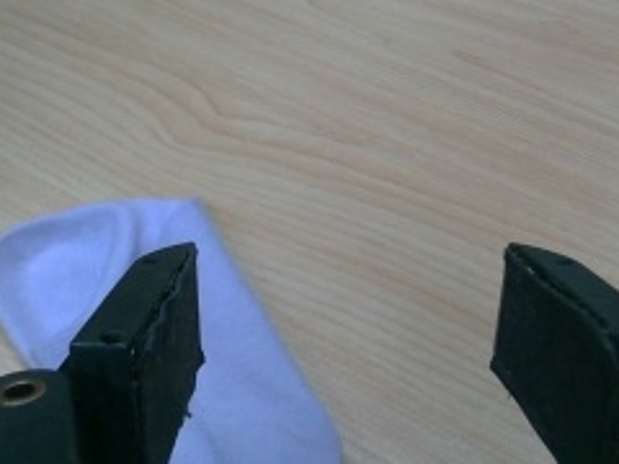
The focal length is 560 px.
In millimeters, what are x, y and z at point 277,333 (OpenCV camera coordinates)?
(-11, 33, 181)

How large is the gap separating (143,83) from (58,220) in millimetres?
96

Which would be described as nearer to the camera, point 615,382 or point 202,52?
point 615,382

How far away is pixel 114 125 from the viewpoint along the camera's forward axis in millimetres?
247

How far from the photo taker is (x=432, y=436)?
16.1 centimetres

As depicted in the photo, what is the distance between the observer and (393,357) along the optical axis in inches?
6.99

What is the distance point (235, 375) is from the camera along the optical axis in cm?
16.9

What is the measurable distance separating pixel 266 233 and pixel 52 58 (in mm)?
158

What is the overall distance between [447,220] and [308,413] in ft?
0.312

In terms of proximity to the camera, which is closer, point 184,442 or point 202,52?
point 184,442

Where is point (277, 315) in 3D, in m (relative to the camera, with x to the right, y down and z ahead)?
(-0.011, 0.028, 0.186)

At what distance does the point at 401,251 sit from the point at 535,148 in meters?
0.087

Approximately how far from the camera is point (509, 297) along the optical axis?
101 millimetres

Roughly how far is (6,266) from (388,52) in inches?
8.01

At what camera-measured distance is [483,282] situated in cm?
19.8

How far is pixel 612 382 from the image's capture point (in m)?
0.071

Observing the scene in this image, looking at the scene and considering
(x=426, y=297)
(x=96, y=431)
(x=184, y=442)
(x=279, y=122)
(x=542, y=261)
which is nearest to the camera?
(x=96, y=431)

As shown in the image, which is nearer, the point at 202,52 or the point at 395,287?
the point at 395,287

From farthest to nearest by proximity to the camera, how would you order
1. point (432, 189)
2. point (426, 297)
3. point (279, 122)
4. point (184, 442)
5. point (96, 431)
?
point (279, 122) > point (432, 189) > point (426, 297) > point (184, 442) > point (96, 431)

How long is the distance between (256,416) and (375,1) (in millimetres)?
250

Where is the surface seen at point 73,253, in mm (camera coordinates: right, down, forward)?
(-83, 8, 194)

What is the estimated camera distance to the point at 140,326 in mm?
73

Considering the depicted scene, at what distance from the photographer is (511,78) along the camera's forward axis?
278 mm
